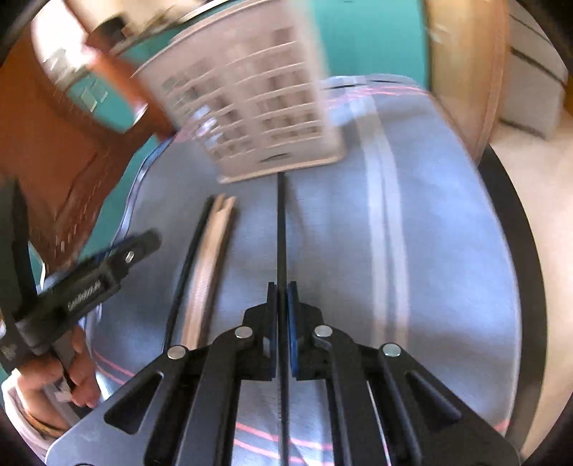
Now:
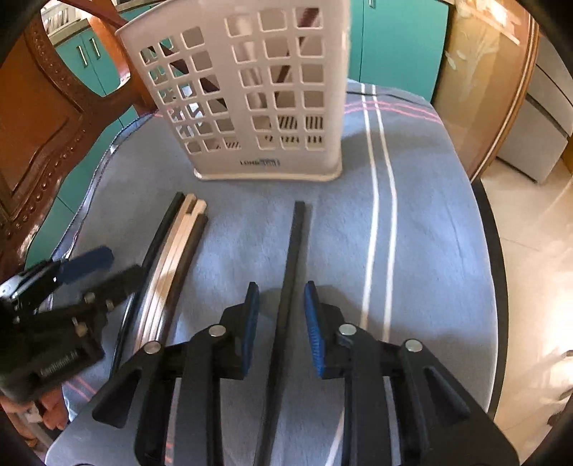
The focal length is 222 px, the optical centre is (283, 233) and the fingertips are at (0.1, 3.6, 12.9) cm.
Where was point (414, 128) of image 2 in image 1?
[403, 105]
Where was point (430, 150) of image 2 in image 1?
[420, 120]
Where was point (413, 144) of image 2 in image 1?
[404, 118]
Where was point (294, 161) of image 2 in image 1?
[300, 151]
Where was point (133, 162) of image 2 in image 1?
[163, 182]
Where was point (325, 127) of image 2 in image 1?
[316, 118]
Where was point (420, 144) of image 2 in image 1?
[410, 117]
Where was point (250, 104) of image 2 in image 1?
[254, 112]
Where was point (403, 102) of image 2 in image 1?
[389, 84]
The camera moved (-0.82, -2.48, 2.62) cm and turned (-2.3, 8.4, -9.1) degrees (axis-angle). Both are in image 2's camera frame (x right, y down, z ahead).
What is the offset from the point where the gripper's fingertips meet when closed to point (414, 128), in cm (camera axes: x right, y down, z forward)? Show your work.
Same point in image 1: (403, 105)
Lens distortion: too large to triangulate
Estimated depth ≈ 17.7 cm
Right of the camera ≈ 13.3 cm
Down from the camera ≈ -10.6 cm
From the fingertips = (right, down, depth) − fingertips = (13.3, -10.6, 17.7) − (0.1, 3.6, 12.9) = (13.2, -14.2, 4.8) cm
Between the fingers? no
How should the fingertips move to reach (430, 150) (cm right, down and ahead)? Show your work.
Same point in image 1: (420, 120)
Lens distortion: too large to triangulate
Estimated depth ≈ 16.0 cm
Right of the camera ≈ 13.6 cm
Down from the camera ≈ -7.6 cm
From the fingertips = (right, down, depth) − fingertips = (13.6, -7.6, 16.0) − (0.1, 3.6, 12.9) = (13.5, -11.2, 3.1) cm
Between the fingers? no
